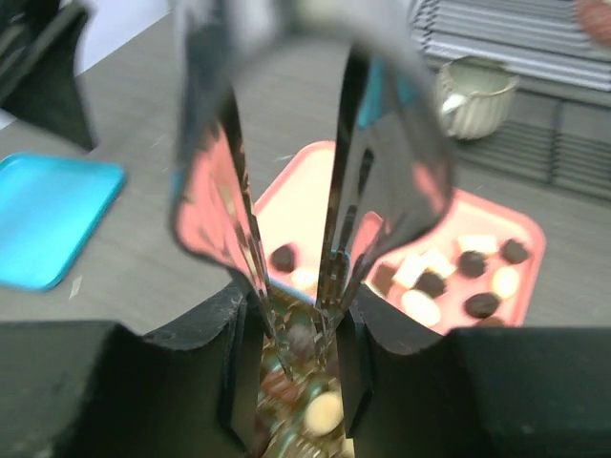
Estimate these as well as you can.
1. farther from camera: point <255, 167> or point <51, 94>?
Point <255, 167>.
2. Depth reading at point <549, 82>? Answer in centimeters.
56.9 centimeters.
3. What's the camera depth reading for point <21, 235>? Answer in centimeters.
44.7 centimeters.
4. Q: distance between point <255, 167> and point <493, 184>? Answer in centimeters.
30.4 centimeters.
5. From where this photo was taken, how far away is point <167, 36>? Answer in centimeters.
70.8 centimeters.
